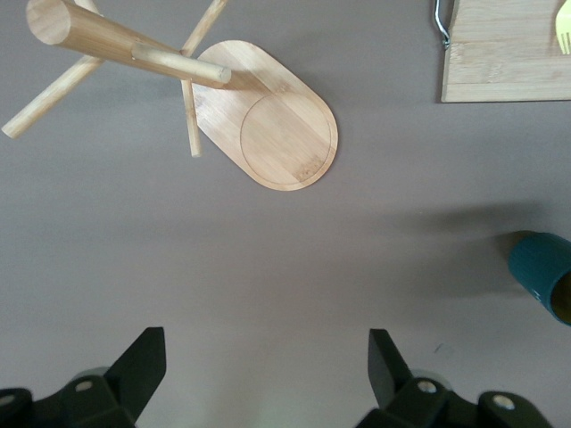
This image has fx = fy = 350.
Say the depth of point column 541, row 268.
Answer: 39.7 cm
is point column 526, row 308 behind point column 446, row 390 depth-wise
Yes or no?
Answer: yes
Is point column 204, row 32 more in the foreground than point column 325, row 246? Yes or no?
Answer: yes
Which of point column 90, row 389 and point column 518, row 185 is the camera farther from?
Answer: point column 518, row 185
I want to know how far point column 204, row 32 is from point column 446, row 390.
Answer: 31.4 cm
